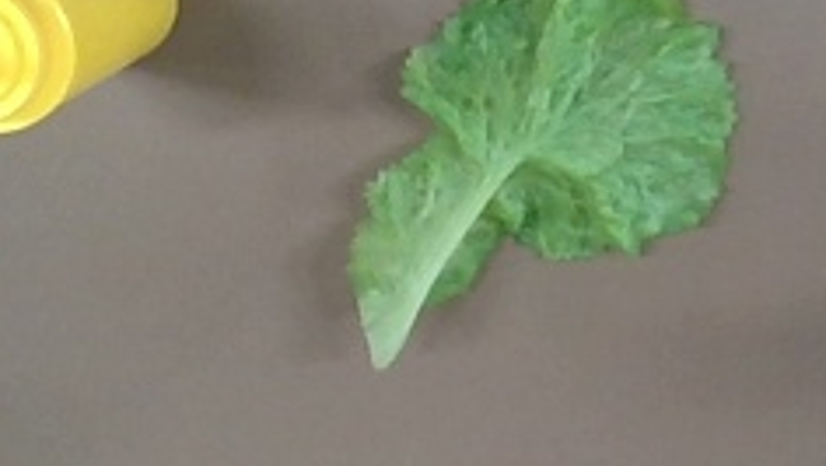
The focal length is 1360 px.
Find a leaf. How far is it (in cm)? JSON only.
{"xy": [568, 127], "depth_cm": 49.4}
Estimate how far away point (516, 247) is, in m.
0.525
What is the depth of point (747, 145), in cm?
51.6
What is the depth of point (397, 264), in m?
0.489
